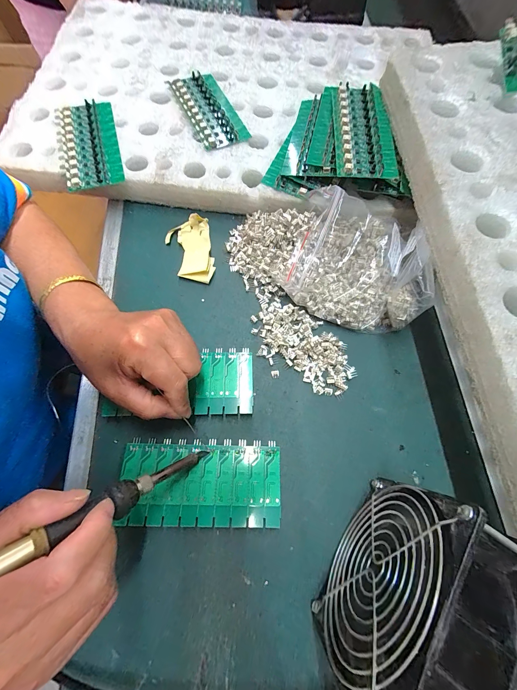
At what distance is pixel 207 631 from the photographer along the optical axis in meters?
0.21

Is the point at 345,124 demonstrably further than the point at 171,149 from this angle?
No

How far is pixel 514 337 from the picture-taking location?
18.9 centimetres

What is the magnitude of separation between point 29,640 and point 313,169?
41.9cm

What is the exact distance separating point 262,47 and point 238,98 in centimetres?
11.9

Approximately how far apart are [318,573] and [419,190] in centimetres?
35.9

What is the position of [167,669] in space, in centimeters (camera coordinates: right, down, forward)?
(-6.8, 24.2, 20.1)

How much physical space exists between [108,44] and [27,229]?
0.35 meters

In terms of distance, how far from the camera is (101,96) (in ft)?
1.15

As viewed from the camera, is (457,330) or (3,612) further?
(457,330)

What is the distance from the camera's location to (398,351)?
0.952 ft

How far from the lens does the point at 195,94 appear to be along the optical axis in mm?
364

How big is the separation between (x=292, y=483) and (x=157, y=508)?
11.8 cm

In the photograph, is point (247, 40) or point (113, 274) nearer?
point (113, 274)

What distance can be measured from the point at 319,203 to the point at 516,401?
261 millimetres

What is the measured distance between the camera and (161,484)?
23.4 cm

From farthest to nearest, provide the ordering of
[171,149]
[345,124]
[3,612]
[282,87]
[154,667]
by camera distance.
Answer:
[282,87], [171,149], [345,124], [154,667], [3,612]

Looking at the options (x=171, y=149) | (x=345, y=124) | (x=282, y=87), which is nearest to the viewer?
(x=345, y=124)

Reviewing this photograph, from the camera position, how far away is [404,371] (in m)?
0.28

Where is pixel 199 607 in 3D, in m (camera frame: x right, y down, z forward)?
(-0.047, 0.208, 0.213)

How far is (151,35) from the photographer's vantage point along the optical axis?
409 mm

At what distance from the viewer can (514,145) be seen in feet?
0.80

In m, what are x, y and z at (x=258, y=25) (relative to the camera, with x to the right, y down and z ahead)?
(0.000, -0.507, 0.427)
